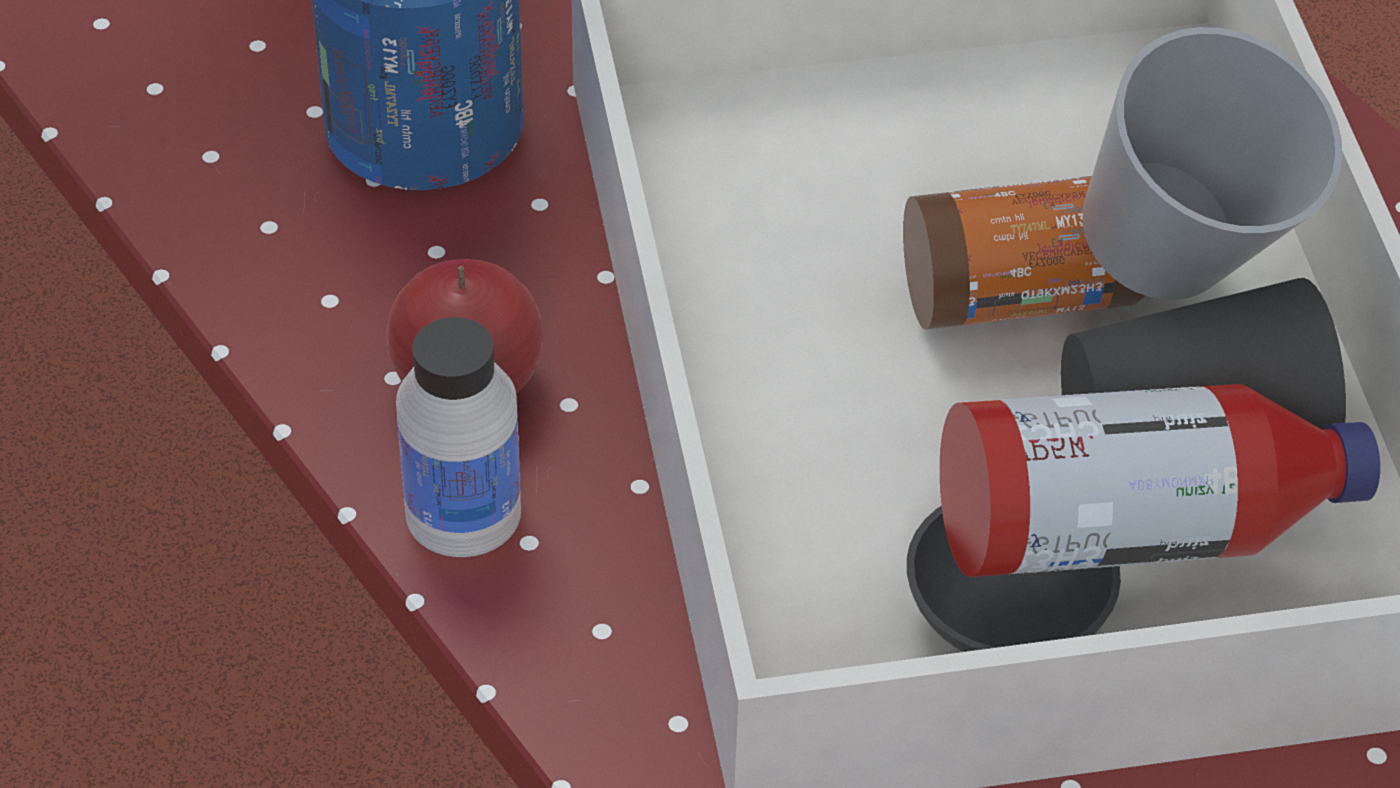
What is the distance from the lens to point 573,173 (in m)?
1.347

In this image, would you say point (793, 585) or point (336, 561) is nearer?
point (793, 585)

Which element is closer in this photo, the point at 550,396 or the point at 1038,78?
the point at 550,396

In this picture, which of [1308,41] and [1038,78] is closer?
[1308,41]

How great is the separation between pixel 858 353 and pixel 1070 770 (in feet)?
0.719

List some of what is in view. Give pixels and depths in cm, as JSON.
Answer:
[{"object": "cup", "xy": [1209, 156], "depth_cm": 125.5}]

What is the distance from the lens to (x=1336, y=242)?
1277 millimetres

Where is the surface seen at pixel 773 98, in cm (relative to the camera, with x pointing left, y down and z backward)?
(-3.3, -13.2, -137.7)

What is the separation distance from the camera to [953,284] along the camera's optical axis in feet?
4.095

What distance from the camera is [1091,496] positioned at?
1113 mm

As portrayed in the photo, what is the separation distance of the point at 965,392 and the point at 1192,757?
0.633 feet

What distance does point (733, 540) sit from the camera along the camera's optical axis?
1.208 meters

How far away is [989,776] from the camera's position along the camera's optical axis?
1.132 metres

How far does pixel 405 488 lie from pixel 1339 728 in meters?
0.366

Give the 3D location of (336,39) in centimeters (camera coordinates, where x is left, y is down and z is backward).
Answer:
(15.1, -14.7, -128.3)

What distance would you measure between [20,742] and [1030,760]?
3.263 feet

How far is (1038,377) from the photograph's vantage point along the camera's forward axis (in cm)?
126.8

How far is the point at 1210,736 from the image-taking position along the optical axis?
1138mm
